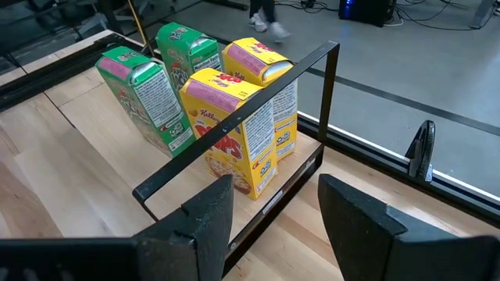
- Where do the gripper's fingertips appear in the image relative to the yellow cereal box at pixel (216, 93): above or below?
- below
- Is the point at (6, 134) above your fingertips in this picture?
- yes
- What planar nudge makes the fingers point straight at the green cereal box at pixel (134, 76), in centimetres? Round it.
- left by 13 centimetres, then up by 3 centimetres
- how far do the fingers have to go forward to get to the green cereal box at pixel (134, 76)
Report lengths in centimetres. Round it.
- 15 centimetres
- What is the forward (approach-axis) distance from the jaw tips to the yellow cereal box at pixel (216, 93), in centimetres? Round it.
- 11 centimetres
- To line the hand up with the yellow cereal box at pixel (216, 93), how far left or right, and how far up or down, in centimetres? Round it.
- left by 4 centimetres, then up by 2 centimetres
